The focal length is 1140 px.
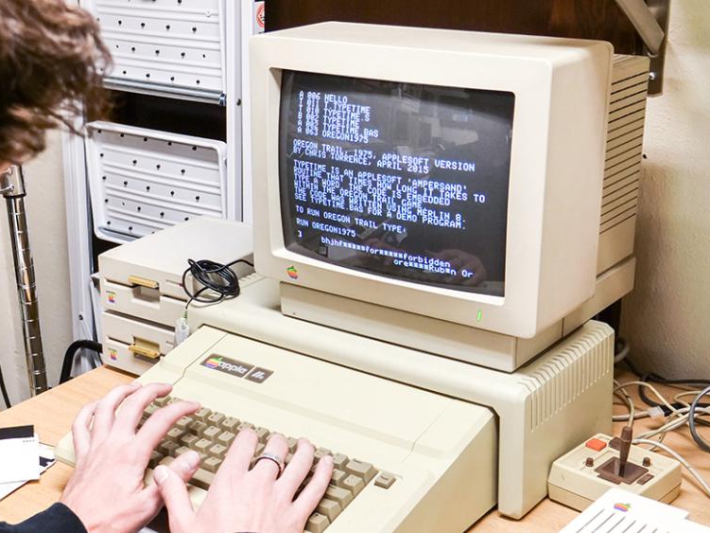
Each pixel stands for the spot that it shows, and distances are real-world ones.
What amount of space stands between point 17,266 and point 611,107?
104 centimetres

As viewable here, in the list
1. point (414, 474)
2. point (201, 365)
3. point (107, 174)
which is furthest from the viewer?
point (107, 174)

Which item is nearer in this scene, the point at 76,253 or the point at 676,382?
the point at 676,382

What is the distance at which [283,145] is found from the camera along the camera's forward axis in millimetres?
1409

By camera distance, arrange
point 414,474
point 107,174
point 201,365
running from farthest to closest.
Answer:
point 107,174
point 201,365
point 414,474

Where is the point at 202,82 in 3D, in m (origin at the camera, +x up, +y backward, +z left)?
(0.32, -1.96, 0.26)

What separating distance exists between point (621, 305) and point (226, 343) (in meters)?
0.62

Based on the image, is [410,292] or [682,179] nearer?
[410,292]

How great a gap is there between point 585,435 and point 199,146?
0.90 m

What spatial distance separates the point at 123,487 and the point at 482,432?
1.34 feet

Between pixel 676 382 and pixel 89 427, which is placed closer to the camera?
pixel 89 427

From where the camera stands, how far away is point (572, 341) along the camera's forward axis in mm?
1464

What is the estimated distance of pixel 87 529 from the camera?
1.17 metres

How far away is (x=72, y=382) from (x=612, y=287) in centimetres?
79

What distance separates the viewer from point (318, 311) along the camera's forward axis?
4.92 ft

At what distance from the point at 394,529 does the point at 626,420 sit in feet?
1.76

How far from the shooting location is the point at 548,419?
1376 mm

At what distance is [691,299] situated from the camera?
1.70m

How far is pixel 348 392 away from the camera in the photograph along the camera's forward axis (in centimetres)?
139

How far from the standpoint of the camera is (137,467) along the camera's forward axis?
4.13ft

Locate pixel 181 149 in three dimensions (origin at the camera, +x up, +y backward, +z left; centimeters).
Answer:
(21, -206, 32)

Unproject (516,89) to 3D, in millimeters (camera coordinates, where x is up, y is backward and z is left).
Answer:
(186, -1221, -169)

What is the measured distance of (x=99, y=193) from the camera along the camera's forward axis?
2199 mm
